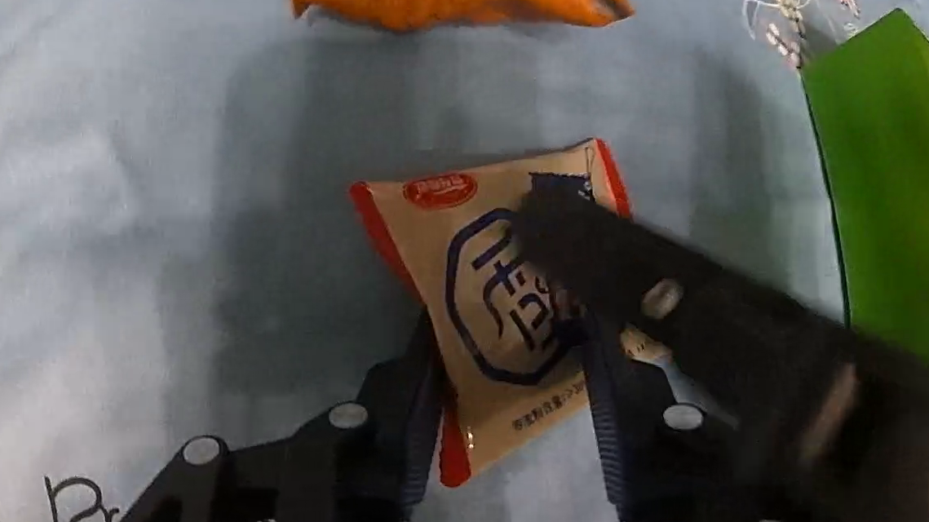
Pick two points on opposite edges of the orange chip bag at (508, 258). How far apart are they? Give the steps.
Real span ≈ 6.8 cm
Endpoints: (480, 168), (559, 420)
Span in pixels = √((559 − 480)² + (420 − 168)²) = 264 px
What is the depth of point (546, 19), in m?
0.13
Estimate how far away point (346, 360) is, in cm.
11.0
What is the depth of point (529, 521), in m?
0.12
